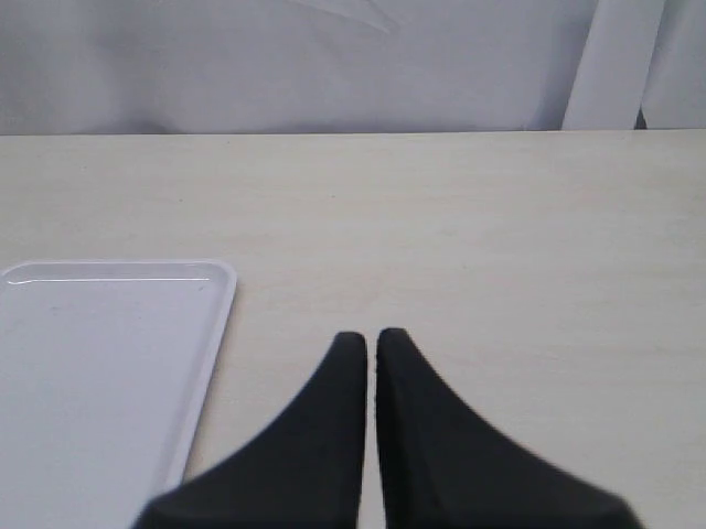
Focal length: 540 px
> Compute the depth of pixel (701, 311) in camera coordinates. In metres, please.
0.418m
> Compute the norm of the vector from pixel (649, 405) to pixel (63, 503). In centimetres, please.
34.6cm
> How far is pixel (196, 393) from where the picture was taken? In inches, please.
13.5in
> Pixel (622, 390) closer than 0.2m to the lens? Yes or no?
no
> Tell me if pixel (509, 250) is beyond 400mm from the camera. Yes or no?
yes
